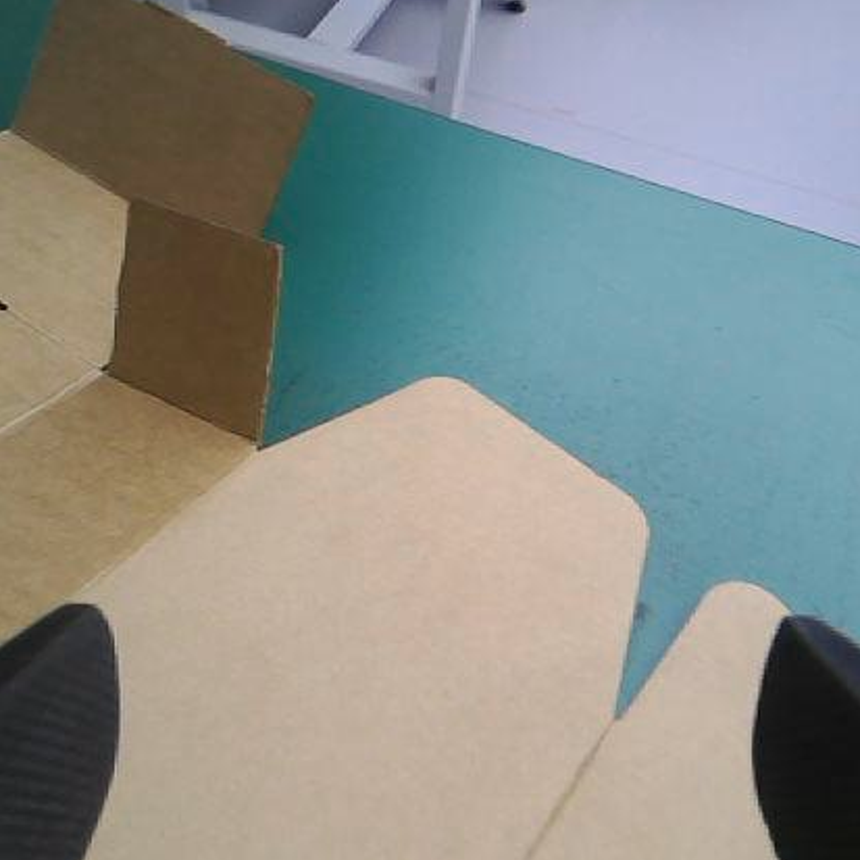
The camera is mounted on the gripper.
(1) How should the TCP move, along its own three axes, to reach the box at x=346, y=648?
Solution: 3.3 centimetres to the left / 15.1 centimetres down / 23.3 centimetres forward
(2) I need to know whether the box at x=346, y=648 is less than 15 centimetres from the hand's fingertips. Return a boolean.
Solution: False
